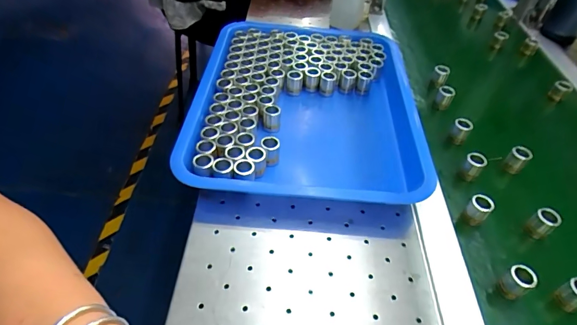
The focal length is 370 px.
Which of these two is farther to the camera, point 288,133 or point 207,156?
point 288,133

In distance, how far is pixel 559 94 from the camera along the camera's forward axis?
59.9 centimetres

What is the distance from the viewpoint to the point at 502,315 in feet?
1.156

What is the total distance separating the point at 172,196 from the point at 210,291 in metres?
0.873

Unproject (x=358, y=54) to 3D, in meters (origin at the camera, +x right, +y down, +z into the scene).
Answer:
(0.112, -0.173, 0.591)

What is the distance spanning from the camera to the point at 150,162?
131.5cm

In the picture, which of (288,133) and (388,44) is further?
(388,44)

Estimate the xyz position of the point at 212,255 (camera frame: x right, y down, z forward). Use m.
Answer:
(-0.075, 0.093, 0.368)

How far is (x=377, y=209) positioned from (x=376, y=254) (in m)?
0.060

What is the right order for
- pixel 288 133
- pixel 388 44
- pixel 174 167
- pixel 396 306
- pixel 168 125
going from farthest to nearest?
pixel 168 125, pixel 388 44, pixel 288 133, pixel 174 167, pixel 396 306

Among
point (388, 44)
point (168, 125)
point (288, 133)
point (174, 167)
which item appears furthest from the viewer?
point (168, 125)

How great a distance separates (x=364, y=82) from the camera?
55.3cm

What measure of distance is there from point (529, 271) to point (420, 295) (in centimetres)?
10.5

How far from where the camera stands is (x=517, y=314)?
0.357m

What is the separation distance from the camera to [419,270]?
368mm

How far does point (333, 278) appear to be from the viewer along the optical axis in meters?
0.358

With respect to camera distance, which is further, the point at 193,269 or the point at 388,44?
the point at 388,44

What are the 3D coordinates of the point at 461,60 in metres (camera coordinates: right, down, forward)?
(0.421, -0.248, 0.901)

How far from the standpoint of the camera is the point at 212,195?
42.1 centimetres

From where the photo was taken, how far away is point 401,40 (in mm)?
712

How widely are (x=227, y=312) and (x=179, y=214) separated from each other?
0.839 meters

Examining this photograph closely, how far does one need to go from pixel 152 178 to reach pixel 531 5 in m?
1.155

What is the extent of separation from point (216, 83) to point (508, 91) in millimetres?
698
